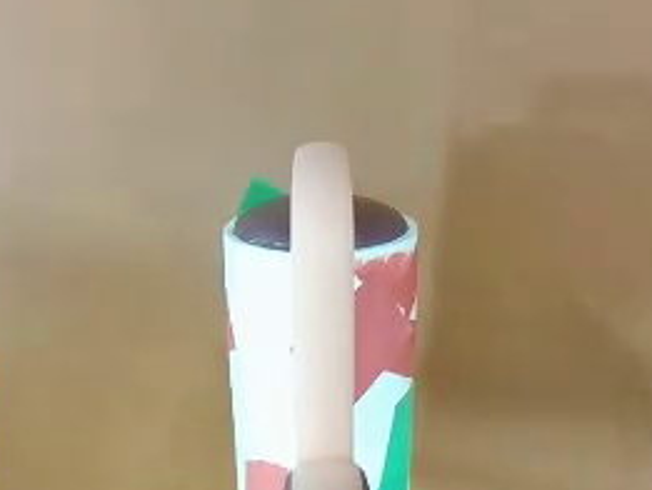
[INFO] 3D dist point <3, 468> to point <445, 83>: 26.1cm
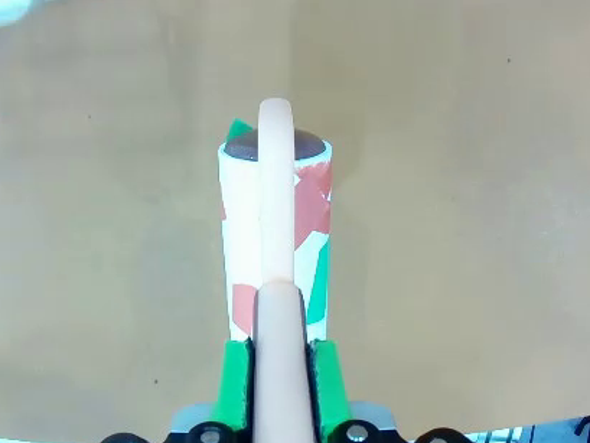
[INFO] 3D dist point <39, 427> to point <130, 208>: 26.3cm
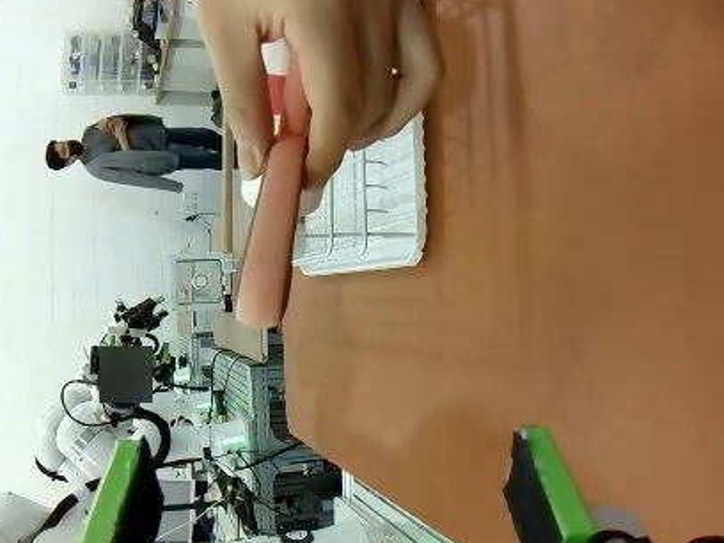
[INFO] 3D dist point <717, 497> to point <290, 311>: 87.5cm
